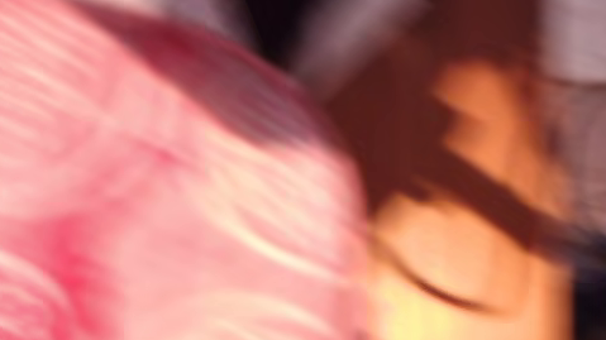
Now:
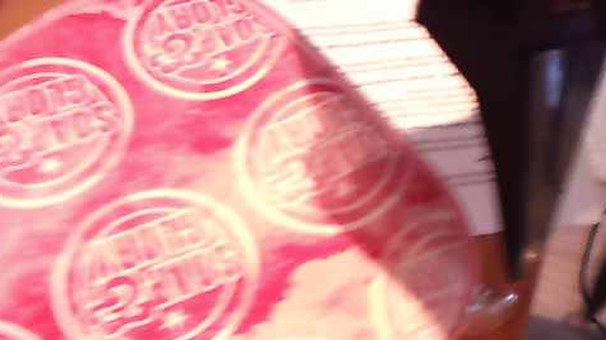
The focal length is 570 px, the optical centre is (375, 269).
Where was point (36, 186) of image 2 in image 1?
out of view
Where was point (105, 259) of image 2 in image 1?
out of view
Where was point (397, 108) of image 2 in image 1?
hidden
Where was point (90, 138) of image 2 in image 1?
out of view
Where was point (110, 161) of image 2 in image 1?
out of view
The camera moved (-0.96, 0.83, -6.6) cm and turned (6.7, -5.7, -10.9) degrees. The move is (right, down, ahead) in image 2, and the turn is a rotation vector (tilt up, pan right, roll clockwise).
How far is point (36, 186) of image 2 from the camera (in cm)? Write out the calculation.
Match in image 1: out of view, so can't triangulate
Depth by eye ≈ 18.4 cm
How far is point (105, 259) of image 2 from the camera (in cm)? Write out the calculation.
Match in image 1: out of view, so can't triangulate
Depth by eye ≈ 17.3 cm
